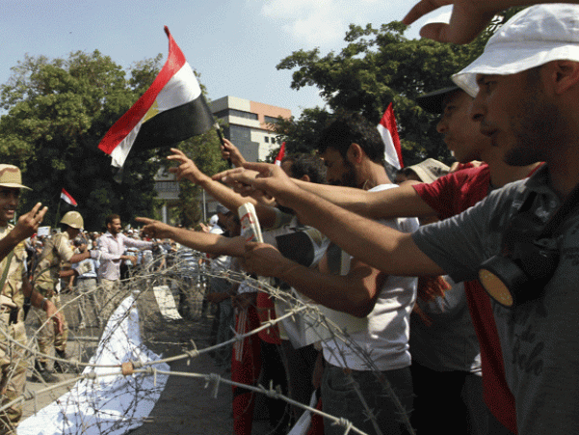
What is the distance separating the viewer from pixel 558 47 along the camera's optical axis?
1.14 metres

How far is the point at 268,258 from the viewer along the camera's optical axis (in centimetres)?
198

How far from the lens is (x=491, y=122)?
1.30 meters

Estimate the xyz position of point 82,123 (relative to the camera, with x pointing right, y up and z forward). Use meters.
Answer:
(-11.42, 5.15, 26.16)

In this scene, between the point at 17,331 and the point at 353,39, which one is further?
the point at 353,39

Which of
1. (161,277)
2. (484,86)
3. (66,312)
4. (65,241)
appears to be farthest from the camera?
(65,241)

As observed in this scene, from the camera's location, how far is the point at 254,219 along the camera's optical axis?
83.3 inches

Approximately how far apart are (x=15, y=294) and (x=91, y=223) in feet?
84.1

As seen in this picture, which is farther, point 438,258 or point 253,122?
point 253,122

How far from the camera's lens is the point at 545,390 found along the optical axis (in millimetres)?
1043

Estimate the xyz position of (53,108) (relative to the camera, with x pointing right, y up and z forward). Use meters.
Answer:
(-13.14, 6.05, 26.36)

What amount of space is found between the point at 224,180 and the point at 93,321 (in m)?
1.16

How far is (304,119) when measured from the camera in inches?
916

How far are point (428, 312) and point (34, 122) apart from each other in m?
27.8

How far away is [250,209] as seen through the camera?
2.13 metres

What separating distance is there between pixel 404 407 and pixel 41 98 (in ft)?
94.1

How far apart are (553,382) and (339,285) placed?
947mm

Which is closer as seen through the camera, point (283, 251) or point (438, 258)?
point (438, 258)

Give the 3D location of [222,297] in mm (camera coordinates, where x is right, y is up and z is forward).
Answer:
(-383, -453, 2717)

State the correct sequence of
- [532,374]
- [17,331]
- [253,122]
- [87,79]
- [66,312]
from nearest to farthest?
[532,374] → [17,331] → [66,312] → [87,79] → [253,122]

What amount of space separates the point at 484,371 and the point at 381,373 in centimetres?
39

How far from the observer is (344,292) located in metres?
1.90

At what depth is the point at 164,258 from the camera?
8.02 feet
